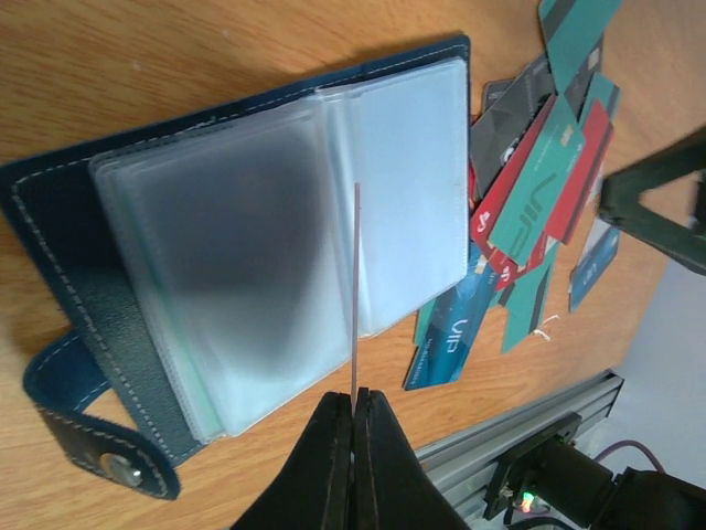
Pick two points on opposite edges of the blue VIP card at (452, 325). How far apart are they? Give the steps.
Actual size ≈ 7.8 cm
Endpoints: (428, 385), (481, 257)
Size in pixels = sqrt((481 - 428)^2 + (385 - 257)^2) = 139 px
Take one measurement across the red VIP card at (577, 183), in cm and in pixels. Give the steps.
Actual size ≈ 8.6 cm
Endpoints: (557, 238), (605, 111)
Size in pixels = sqrt((605 - 557)^2 + (238 - 111)^2) = 136 px
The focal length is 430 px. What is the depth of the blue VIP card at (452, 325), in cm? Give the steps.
Depth = focal length * actual size / size in pixels = 430 * 7.8 / 139 = 24.1 cm
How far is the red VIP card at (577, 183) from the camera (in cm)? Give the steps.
Depth = focal length * actual size / size in pixels = 430 * 8.6 / 136 = 27.2 cm
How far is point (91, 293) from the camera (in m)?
0.104
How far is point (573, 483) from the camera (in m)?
0.408
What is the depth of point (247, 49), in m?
0.113
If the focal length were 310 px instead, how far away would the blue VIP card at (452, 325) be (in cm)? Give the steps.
Depth = focal length * actual size / size in pixels = 310 * 7.8 / 139 = 17.4 cm
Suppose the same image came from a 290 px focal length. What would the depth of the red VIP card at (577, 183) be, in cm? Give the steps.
Depth = focal length * actual size / size in pixels = 290 * 8.6 / 136 = 18.3 cm
